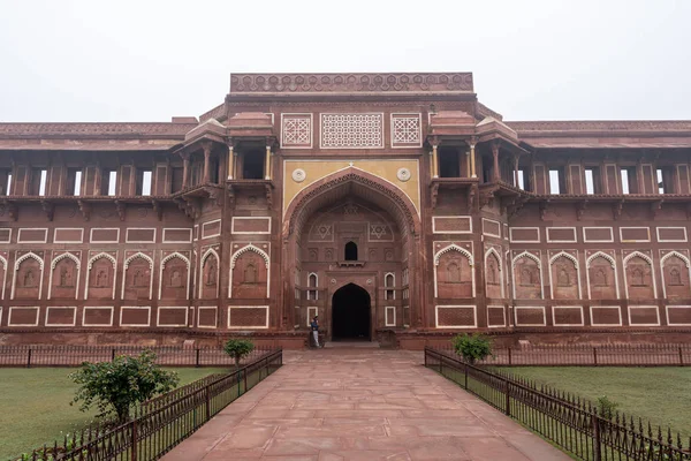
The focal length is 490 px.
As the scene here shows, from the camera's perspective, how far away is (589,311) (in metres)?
18.3

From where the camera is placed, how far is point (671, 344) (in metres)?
17.7

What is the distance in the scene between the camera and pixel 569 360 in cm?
1350

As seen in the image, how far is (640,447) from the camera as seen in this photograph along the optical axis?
3.81 metres

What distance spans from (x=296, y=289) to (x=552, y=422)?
1301cm

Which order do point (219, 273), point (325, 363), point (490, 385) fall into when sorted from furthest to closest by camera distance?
point (219, 273)
point (325, 363)
point (490, 385)

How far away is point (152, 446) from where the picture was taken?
17.2ft

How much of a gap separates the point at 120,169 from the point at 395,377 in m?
14.3

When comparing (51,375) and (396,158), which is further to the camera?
(396,158)

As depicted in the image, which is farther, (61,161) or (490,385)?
(61,161)

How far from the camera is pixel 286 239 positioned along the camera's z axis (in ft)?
56.0

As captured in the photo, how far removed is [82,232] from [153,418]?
1639cm

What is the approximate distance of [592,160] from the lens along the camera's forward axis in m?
19.1

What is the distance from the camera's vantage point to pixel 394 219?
62.8 feet

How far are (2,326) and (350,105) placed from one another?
15.3m

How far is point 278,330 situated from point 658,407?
37.7 feet

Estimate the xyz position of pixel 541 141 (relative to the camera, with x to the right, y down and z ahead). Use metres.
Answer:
(7.82, -3.55, 19.39)

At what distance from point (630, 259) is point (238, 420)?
17.4 metres

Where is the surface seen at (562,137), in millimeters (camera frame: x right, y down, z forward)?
(8785, -3752, 19703)

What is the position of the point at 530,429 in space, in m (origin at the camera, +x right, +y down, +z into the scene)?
(2.24, 2.40, 5.89)

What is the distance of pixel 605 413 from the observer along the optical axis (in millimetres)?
5406

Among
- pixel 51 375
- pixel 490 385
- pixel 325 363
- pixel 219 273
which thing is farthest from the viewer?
pixel 219 273
